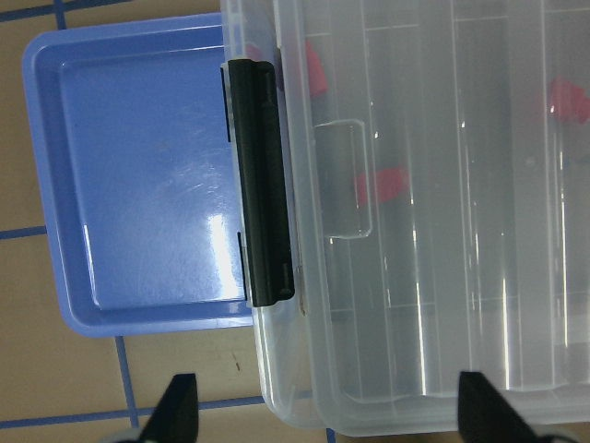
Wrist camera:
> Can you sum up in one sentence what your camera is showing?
A clear plastic container with a black latch sits next to a shallow blue tray on a tan surface marked with blue lines.
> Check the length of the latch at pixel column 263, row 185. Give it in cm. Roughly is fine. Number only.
18
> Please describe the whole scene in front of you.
I'm looking down at a tan surface with blue lines crossing it. A shallow, empty blue tray is on the left, and a see-through plastic container with a ridged lid and a black latch fills much of the right, with some red pieces showing through it. The dark tips of my gripper are at the bottom edge.
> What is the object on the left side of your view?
It's a shallow blue tray with rounded corners.
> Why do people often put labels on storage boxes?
To know what's inside without opening them
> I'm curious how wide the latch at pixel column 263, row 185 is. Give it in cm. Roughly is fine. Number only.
3
